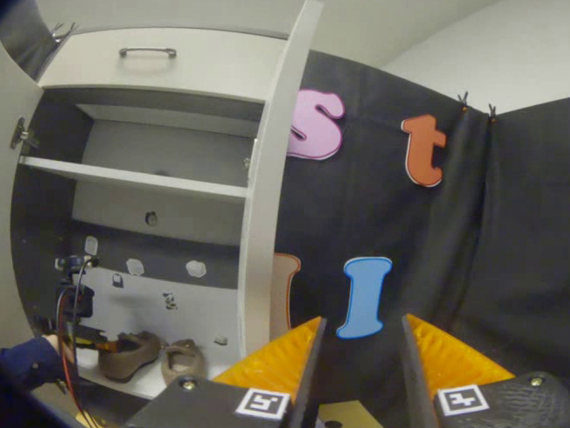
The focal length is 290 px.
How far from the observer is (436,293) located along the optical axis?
767mm

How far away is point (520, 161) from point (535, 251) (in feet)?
1.134

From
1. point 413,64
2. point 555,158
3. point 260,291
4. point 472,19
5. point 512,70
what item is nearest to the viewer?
point 260,291

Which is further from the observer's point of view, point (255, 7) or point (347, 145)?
point (255, 7)

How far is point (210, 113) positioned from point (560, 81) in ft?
4.366

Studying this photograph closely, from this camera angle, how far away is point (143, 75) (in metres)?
0.362

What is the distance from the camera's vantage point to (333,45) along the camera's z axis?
183.1cm

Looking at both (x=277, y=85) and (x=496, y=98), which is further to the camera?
(x=496, y=98)

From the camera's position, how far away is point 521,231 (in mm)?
609

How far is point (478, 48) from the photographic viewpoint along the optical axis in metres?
1.066

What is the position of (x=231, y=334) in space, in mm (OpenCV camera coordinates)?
(-148, 329, 628)

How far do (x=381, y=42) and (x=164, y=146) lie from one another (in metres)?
1.968

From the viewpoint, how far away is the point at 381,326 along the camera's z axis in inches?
31.48

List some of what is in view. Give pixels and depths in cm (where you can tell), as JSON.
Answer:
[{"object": "drawer", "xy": [151, 62], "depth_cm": 36.5}, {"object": "dark sleeve", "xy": [25, 362]}]

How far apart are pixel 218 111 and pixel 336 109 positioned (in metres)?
0.431

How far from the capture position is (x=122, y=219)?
0.607 meters

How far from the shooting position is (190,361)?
0.517 metres

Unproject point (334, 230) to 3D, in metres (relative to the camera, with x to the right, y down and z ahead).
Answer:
(0.133, 0.050, 0.753)
